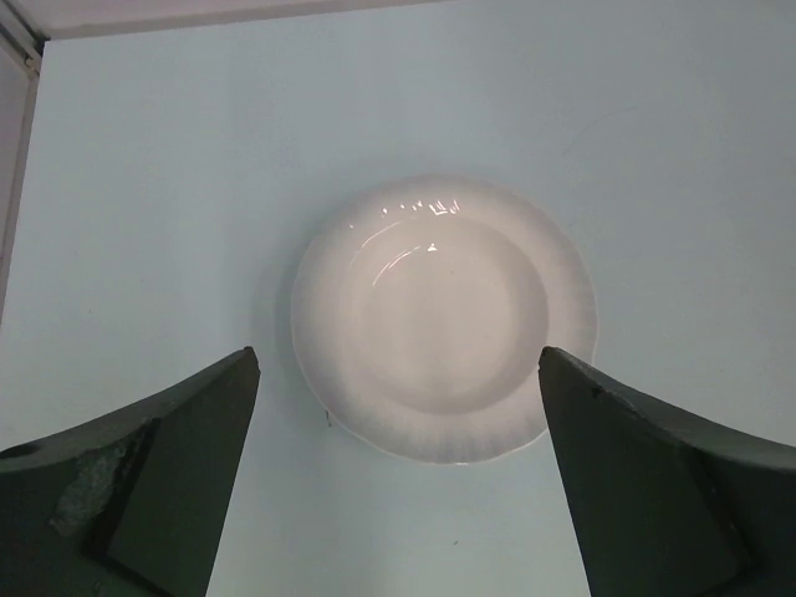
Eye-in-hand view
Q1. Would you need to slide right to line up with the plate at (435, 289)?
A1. yes

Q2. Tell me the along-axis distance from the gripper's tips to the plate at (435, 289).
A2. approx. 0.156 m

